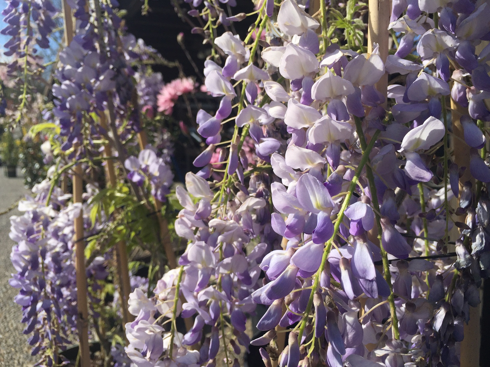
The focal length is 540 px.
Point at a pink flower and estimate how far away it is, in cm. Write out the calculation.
Position in the image: (173, 93)
Edge pixels: (158, 107), (190, 78)
Span in pixels = √((190 − 158)² + (107 − 78)²) = 43 px
Actual span ≈ 6.4 cm
Distance = focal length × actual span / span in pixels = 540 × 6.4 / 43 = 80.4 cm
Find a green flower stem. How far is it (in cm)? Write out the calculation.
Position in the image: (379, 228)
Edge pixels: (356, 117), (397, 338)
Span in pixels = √((397 − 356)² + (338 − 117)²) = 225 px
Actual span ≈ 11.6 cm
Distance = focal length × actual span / span in pixels = 540 × 11.6 / 225 = 27.8 cm
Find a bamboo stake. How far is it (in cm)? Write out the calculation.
Position in the image: (119, 244)
Edge pixels: (103, 113), (125, 328)
Span in pixels = √((125 − 103)² + (328 − 113)²) = 216 px
Actual span ≈ 21.8 cm
Distance = focal length × actual span / span in pixels = 540 × 21.8 / 216 = 54.5 cm
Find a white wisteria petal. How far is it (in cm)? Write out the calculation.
Position in the image: (424, 135)
Edge pixels: (399, 150), (443, 123)
Span in pixels = √((443 − 399)² + (150 − 123)²) = 52 px
Actual span ≈ 2.7 cm
Distance = focal length × actual span / span in pixels = 540 × 2.7 / 52 = 28.0 cm
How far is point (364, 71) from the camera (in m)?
0.286
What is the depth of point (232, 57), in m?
0.334
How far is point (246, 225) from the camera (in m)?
0.341
